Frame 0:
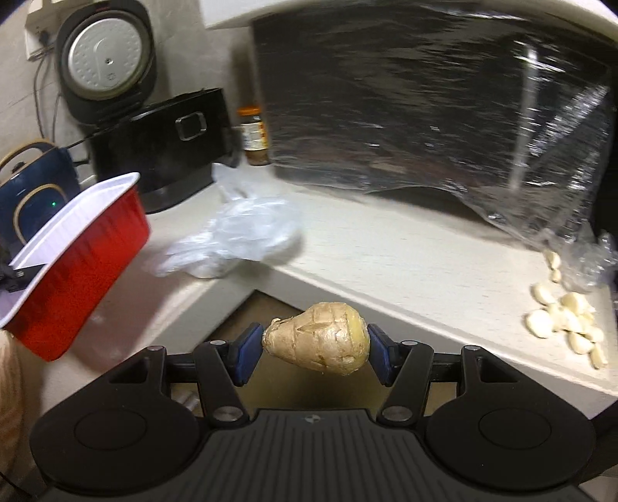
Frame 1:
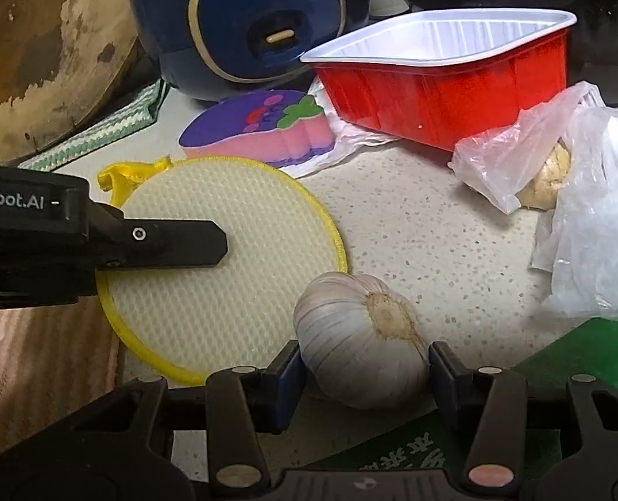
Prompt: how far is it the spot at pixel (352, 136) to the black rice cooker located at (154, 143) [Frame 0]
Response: 11.8in

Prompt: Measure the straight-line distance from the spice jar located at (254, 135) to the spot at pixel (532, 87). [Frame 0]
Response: 18.2in

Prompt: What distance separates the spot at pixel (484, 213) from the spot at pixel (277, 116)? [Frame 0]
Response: 11.9in

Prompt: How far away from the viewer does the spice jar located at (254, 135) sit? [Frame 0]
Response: 19.7in

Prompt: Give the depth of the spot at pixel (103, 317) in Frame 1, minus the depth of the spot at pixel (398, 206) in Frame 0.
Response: -5.7in

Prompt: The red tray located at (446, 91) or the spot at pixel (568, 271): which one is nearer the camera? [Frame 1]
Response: the spot at pixel (568, 271)

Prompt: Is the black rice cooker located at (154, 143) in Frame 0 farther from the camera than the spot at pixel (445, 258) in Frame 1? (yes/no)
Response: yes

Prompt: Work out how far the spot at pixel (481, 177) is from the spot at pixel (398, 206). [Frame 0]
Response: 5.6in

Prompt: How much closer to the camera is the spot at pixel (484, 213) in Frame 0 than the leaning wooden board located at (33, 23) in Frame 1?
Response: 4.6in

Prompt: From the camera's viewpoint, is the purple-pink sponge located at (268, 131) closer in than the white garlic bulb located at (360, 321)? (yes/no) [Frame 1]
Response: no

